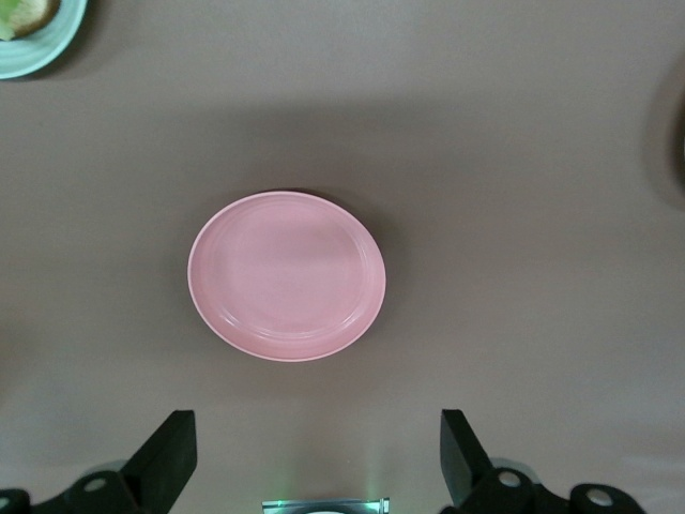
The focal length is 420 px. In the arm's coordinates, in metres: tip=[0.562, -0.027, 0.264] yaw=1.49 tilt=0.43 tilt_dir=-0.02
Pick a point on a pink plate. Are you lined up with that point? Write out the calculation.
Pink plate: pixel (286, 270)
Spot straight below the gripper: (325, 188)
Error right in the image ≈ -0.045 m
Error up in the image ≈ -0.087 m
Image right, in the arm's axes = (cos(yaw), sin(yaw)) = (cos(1.49), sin(1.49)) = (0.081, 0.997)
Image up, in the arm's axes = (-sin(yaw), cos(yaw)) = (-0.997, 0.081)
Move = error right * image right + error up * image up = -0.045 * (0.081, 0.997) + (-0.087) * (-0.997, 0.081) = (0.083, -0.052) m
Target = tip + move = (0.562, -0.027) + (0.083, -0.052) = (0.645, -0.079) m
Distance to move = sqrt(0.083^2 + (-0.052)^2) = 0.098 m
Lined up (within 0.02 m)? 0.098 >= 0.02, so no
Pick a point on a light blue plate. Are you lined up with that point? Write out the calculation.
Light blue plate: pixel (27, 54)
Spot straight below the gripper: (325, 188)
Error right in the image ≈ -0.230 m
Error up in the image ≈ 0.123 m
Image right, in the arm's axes = (cos(yaw), sin(yaw)) = (cos(1.49), sin(1.49)) = (0.081, 0.997)
Image up, in the arm's axes = (-sin(yaw), cos(yaw)) = (-0.997, 0.081)
Move = error right * image right + error up * image up = -0.230 * (0.081, 0.997) + 0.123 * (-0.997, 0.081) = (-0.141, -0.219) m
Target = tip + move = (0.562, -0.027) + (-0.141, -0.219) = (0.421, -0.246) m
Distance to move = sqrt((-0.141)^2 + (-0.219)^2) = 0.260 m
Lined up (within 0.02 m)? 0.260 >= 0.02, so no
